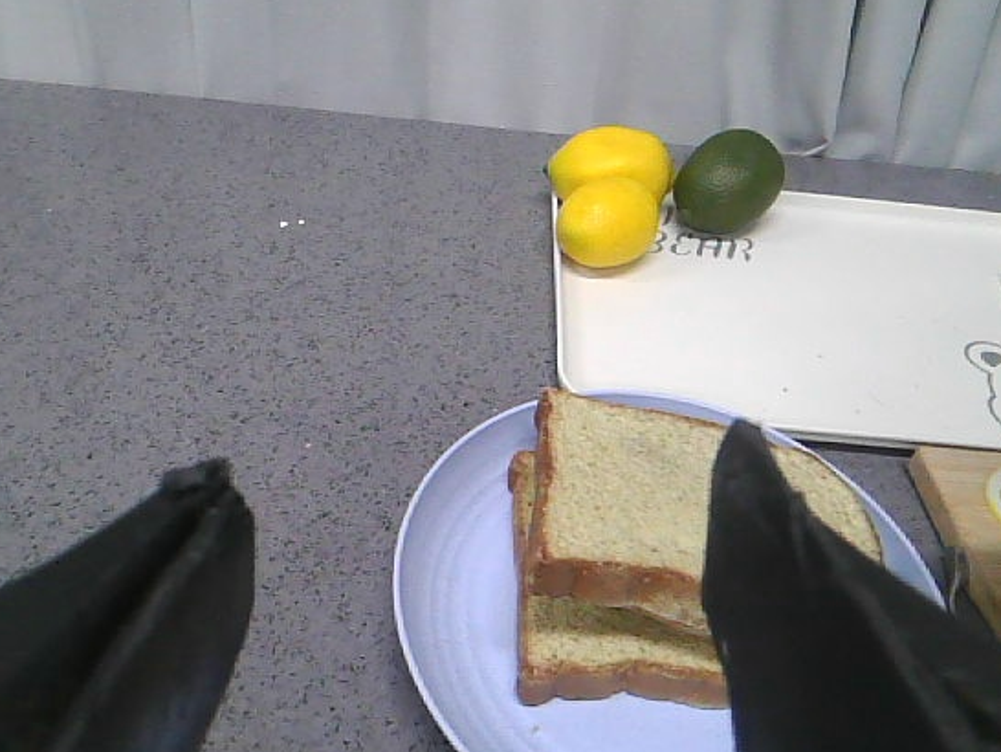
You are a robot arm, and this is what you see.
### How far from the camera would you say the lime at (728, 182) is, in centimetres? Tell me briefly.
Seen from the camera, the lime at (728, 182) lies at a depth of 60.7 centimetres.

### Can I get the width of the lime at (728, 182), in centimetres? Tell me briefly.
A gripper closing on the lime at (728, 182) needs an opening of about 7.9 centimetres.

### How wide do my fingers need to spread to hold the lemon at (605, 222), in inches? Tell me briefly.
For the lemon at (605, 222), the width is 2.6 inches.

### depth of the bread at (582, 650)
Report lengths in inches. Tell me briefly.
Along the camera's viewing axis, the bread at (582, 650) is 13.5 inches out.

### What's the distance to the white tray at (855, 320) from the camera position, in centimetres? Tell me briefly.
The white tray at (855, 320) sits 57.5 centimetres from the camera.

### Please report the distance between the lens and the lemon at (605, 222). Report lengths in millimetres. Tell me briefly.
The range from the camera to the lemon at (605, 222) is 562 millimetres.

